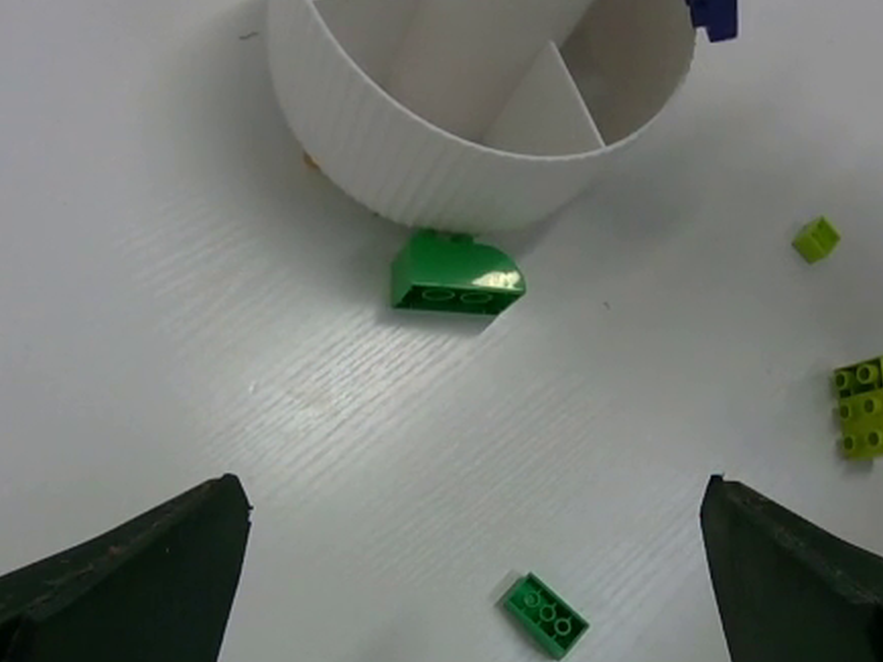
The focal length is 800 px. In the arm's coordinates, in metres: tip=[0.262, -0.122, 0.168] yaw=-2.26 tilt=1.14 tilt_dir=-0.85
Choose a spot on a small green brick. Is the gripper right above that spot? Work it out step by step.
Small green brick: pixel (536, 608)
Going straight down, the gripper lands at: (346, 552)
Gap right in the picture ≈ 0.075 m
Gap up in the picture ≈ -0.022 m
Picture right, in the arm's axes = (cos(yaw), sin(yaw)) = (cos(-2.26), sin(-2.26)) = (-0.636, -0.772)
Picture up, in the arm's axes = (-sin(yaw), cos(yaw)) = (0.772, -0.636)
Move = gap right · picture right + gap up · picture up = 0.075 · (-0.636, -0.772) + (-0.022) · (0.772, -0.636) = (-0.065, -0.044) m
Goal = tip + move = (0.262, -0.122) + (-0.065, -0.044) = (0.197, -0.166) m
Length of the move = √((-0.065)² + (-0.044)²) = 0.078 m
Lined up (within 0.02 m)? 0.078 ≥ 0.02, so no
